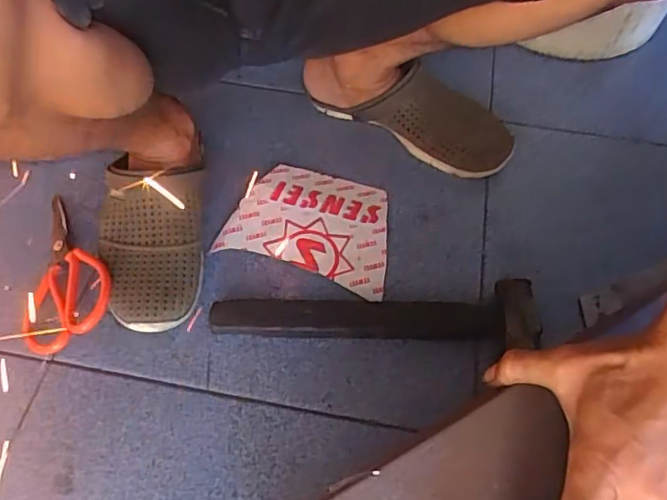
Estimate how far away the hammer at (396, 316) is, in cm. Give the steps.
Opposite edges: (209, 312), (538, 314)
Actual size parallel to the image plane ≈ 31.7 cm
Size in pixels = √((538 - 209)² + (314 - 312)²) = 329 px
Focal length ≈ 560 px
Distance = focal length · actual size / size in pixels = 560 · 31.7 / 329 = 54.0 cm
